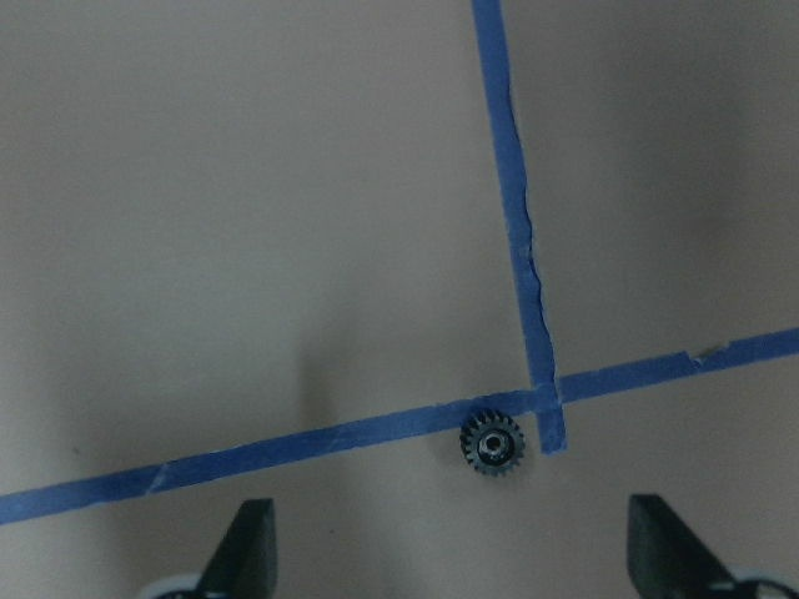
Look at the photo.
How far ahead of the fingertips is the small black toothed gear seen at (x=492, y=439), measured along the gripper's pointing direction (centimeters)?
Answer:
4.5
